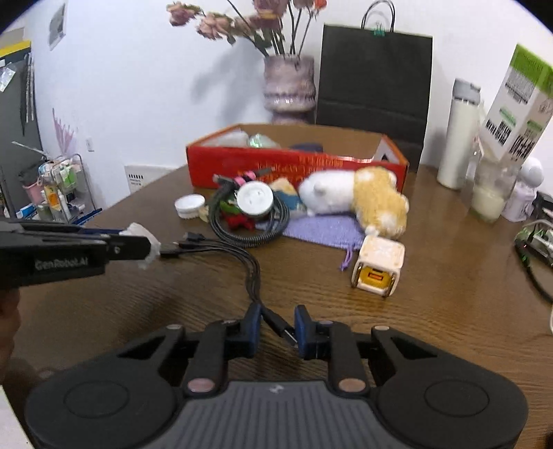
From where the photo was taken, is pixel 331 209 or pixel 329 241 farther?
pixel 331 209

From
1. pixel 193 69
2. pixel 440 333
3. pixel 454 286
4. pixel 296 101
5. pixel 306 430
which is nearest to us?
pixel 306 430

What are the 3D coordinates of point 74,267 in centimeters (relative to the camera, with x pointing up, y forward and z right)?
(-0.9, 9.4, -9.7)

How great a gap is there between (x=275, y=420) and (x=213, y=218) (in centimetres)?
24.7

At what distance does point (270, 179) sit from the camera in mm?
357

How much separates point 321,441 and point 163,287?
0.213 meters

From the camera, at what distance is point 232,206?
0.919 ft

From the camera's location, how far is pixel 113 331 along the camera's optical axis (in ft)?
0.574

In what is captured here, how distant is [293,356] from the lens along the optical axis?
167mm

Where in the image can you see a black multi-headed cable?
(251, 266)

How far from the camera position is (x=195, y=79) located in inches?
27.77

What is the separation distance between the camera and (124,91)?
2.742 feet

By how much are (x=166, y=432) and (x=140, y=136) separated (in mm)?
1205

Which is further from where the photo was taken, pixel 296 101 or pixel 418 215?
pixel 296 101

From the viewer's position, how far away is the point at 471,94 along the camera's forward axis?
315 millimetres

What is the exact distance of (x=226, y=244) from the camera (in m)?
0.264

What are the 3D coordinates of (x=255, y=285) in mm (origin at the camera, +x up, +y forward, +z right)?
(-31, 220, -20)

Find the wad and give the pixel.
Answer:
(138, 228)

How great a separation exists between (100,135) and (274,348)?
1478 mm
